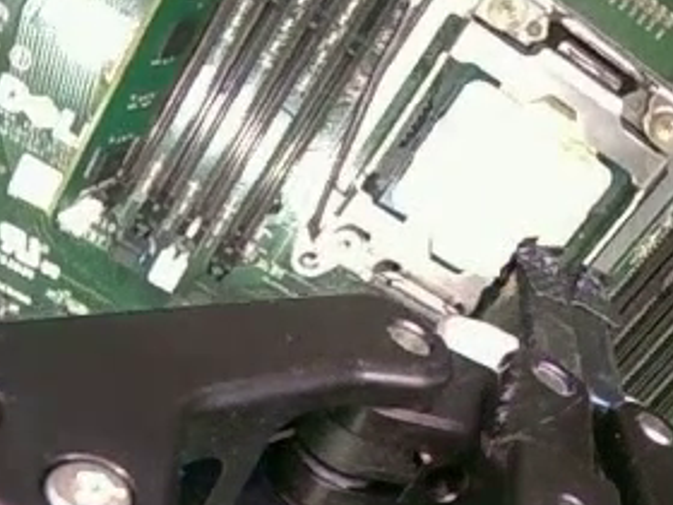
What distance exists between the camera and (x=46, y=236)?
264mm

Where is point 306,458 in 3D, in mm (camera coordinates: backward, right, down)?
(-107, -3, 23)

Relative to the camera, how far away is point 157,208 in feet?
0.82

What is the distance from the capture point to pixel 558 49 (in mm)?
219

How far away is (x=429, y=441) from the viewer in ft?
0.36

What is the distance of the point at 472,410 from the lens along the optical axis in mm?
115

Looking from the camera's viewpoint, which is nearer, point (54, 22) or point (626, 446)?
point (626, 446)

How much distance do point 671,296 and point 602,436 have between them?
0.13m

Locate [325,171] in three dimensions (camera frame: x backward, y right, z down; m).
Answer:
(-0.243, -0.002, -0.019)

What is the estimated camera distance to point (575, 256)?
241mm

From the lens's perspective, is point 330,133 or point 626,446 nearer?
point 626,446

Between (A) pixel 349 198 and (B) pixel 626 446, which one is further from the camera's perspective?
(A) pixel 349 198

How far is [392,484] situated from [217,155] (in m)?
0.15

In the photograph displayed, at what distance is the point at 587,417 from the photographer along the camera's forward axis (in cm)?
11.7

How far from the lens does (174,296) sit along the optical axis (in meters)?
0.27

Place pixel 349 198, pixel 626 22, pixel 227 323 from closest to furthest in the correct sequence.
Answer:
pixel 227 323 → pixel 626 22 → pixel 349 198

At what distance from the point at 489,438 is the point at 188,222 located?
6.18 inches

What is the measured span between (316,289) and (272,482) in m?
0.15

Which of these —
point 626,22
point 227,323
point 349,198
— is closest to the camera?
point 227,323

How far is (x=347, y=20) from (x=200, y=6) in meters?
0.03

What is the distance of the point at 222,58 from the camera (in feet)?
0.77

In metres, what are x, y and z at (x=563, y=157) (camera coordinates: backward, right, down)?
(-0.227, 0.054, -0.023)

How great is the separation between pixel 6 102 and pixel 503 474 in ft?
0.63
